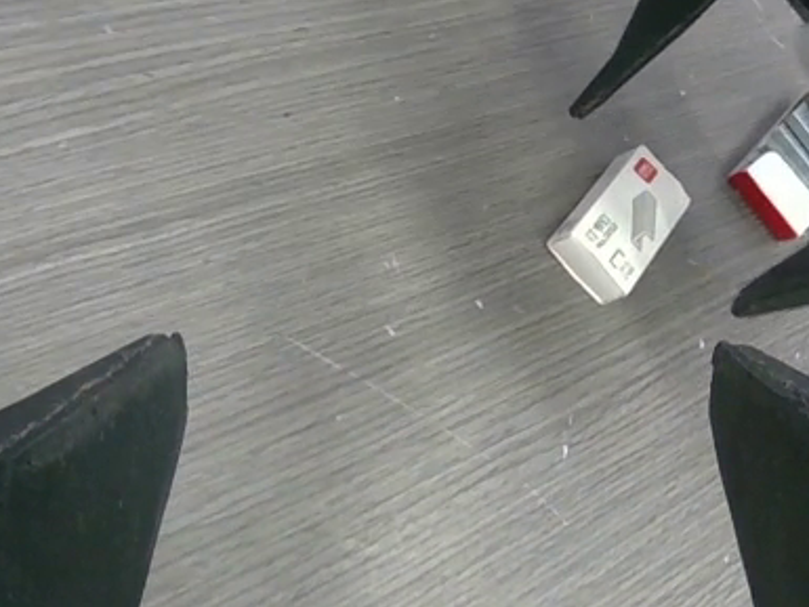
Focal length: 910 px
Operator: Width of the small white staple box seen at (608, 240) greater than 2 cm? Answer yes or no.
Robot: Yes.
